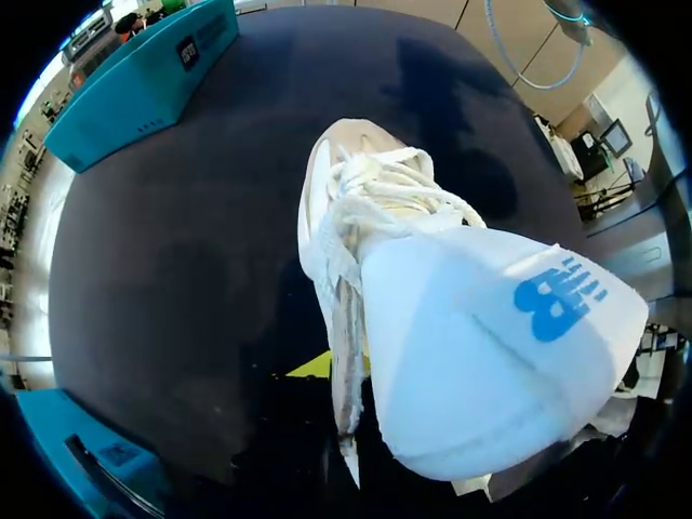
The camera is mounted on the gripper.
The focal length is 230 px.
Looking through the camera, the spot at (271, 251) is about 0.177 metres away.
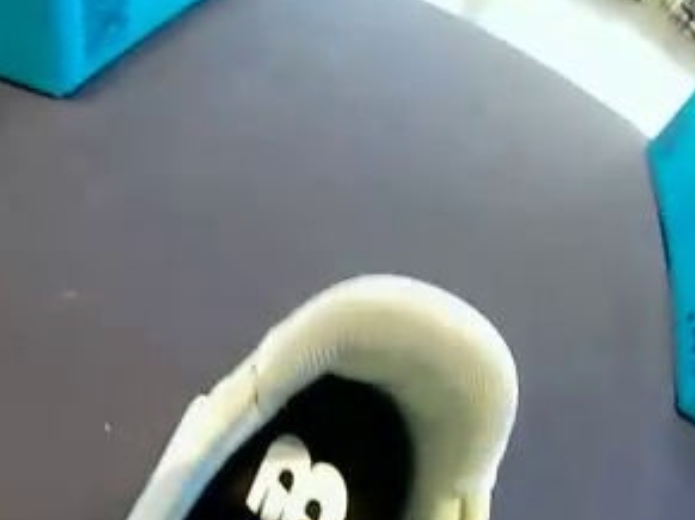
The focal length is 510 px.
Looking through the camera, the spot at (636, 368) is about 0.264 metres away.
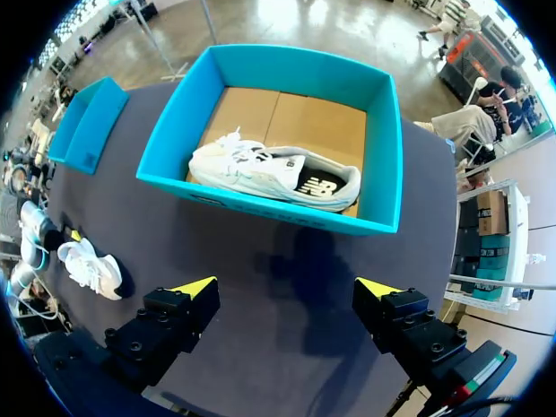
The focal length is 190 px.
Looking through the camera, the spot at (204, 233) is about 0.347 metres away.
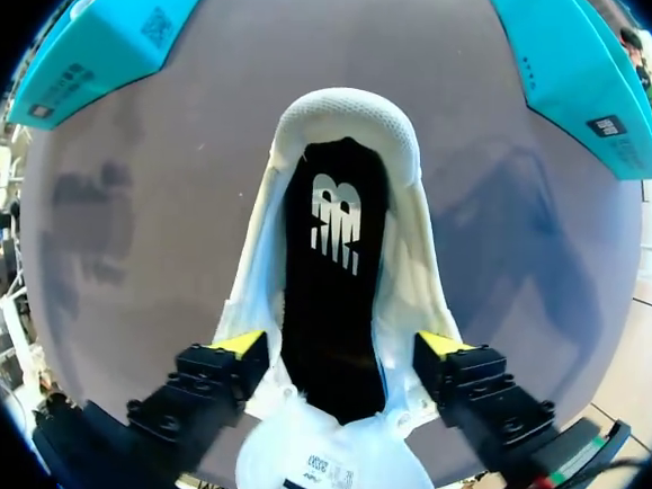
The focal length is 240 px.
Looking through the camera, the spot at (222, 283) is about 0.181 metres away.
